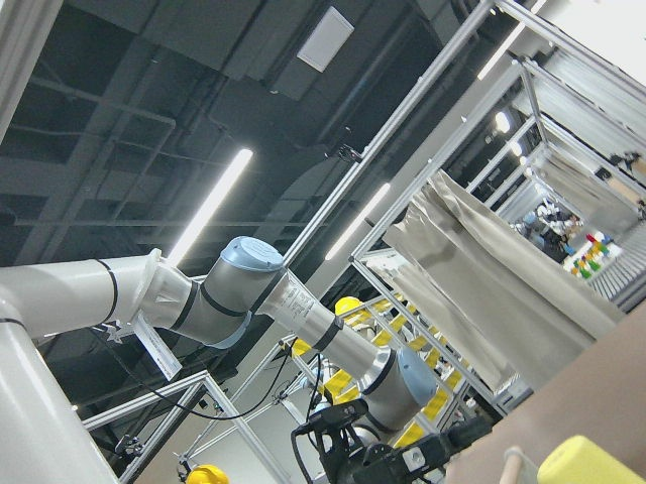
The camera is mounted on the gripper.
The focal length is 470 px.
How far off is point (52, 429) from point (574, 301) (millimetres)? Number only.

1777

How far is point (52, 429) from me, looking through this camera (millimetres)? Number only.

591

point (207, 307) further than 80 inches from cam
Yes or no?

No

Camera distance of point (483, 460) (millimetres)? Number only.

1248

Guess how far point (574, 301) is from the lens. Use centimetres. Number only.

179.4

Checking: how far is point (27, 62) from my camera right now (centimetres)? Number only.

60.5

